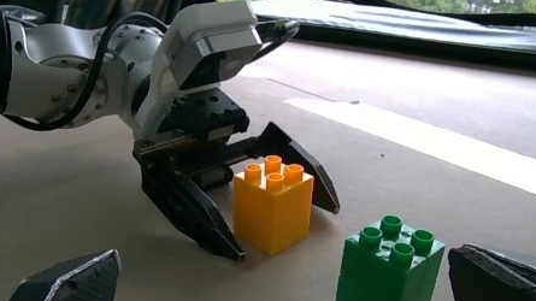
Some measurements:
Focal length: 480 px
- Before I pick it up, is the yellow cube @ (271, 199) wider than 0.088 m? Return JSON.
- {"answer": false}
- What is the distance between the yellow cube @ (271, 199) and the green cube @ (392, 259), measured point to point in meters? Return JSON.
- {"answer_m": 0.075}
